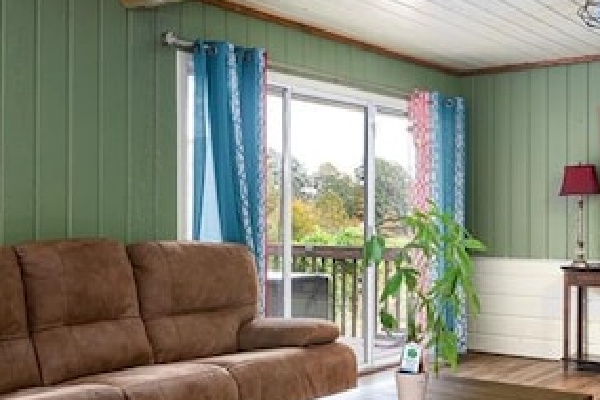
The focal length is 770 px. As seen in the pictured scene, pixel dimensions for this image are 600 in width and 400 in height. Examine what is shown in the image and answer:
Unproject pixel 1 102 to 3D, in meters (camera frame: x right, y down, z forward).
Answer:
(-1.36, -0.44, 3.73)

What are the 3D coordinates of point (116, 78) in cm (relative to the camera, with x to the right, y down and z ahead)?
(-95, -63, 420)

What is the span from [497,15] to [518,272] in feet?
8.07

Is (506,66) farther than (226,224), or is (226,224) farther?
(506,66)

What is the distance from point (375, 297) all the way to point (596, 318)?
5.98 ft

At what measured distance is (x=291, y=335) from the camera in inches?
159

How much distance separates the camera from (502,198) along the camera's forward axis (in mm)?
6591

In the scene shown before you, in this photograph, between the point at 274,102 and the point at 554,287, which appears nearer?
the point at 274,102

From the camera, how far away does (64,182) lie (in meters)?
3.97

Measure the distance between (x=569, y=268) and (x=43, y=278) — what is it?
3898mm

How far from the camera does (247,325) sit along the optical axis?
4.21m

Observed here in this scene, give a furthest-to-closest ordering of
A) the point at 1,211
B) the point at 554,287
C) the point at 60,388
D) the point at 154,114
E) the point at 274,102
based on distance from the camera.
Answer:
the point at 554,287
the point at 274,102
the point at 154,114
the point at 1,211
the point at 60,388

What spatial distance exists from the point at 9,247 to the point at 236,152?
4.68 feet

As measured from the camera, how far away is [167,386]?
3.24 m

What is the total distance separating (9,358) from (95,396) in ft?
1.69

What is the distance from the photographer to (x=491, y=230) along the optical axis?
6.65 metres

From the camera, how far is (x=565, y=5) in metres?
4.54

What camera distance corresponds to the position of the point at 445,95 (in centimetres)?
657

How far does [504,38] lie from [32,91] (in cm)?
327

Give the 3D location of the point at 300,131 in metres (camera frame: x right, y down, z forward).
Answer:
(0.01, -0.47, 5.34)

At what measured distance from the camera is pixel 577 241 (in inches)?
241

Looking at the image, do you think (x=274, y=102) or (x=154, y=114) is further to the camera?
(x=274, y=102)

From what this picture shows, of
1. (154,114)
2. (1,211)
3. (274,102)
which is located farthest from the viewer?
(274,102)
